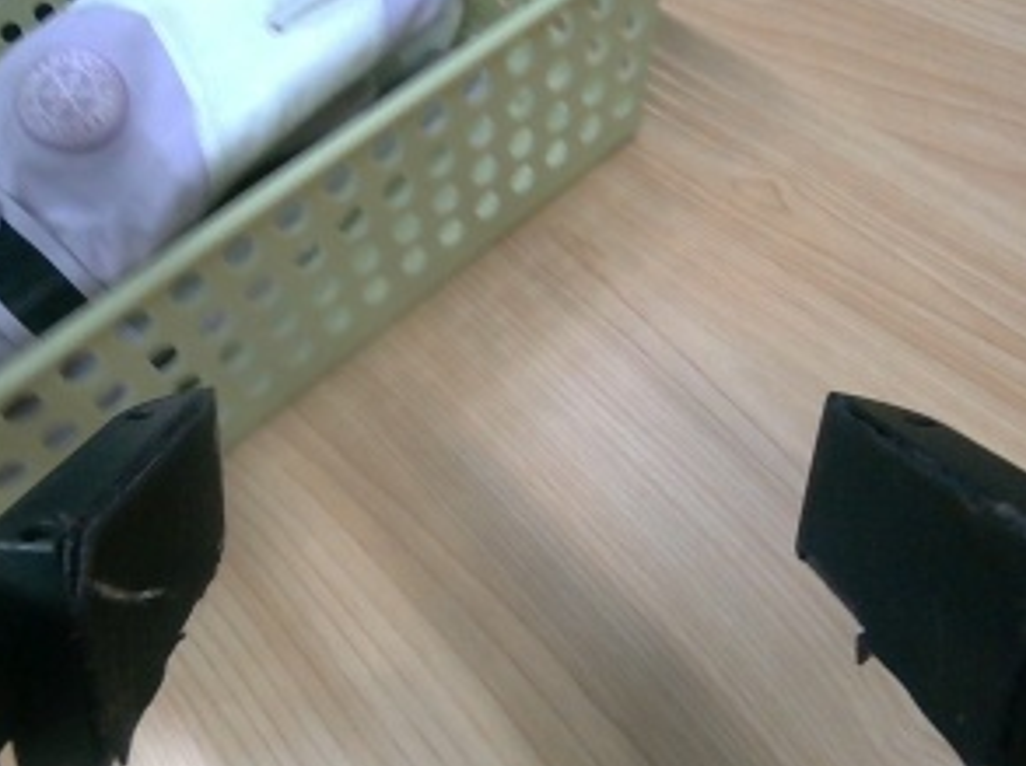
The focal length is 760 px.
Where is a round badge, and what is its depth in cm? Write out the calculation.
Pixel: (75, 92)
Endpoints: (19, 99), (127, 99)
Size in the image = 127 - 19 = 108 px
Physical size: about 3.1 cm
Depth = focal length * physical size / size in the image = 760 * 3.1 / 108 = 21.8 cm
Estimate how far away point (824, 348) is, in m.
0.223
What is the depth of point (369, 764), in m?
0.188
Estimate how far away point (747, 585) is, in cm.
19.5
